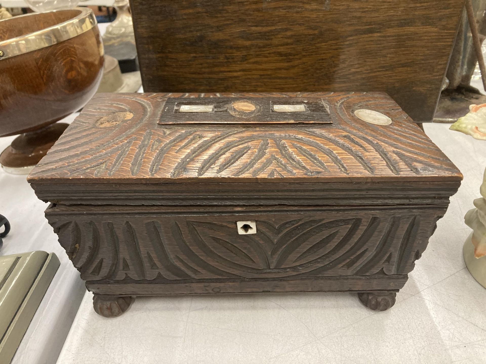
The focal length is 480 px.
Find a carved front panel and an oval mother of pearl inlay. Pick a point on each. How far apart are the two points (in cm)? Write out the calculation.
Carved front panel: at (244, 251), depth ≈ 36.7 cm
Oval mother of pearl inlay: at (372, 117), depth ≈ 39.5 cm
Offset in the image plane ≈ 14.9 cm
Depth offset = 39.5 - 36.7 = 2.8 cm
Total distance = √(offset in the image plane² + depth offset²) = √(14.9² + 2.8²) = 15.2 cm
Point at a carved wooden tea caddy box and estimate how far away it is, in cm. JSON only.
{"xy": [244, 194], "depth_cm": 33.7}
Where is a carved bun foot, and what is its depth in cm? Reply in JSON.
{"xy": [110, 304], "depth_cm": 39.5}
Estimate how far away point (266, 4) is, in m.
0.447
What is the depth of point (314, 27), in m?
0.460
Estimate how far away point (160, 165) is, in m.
0.338
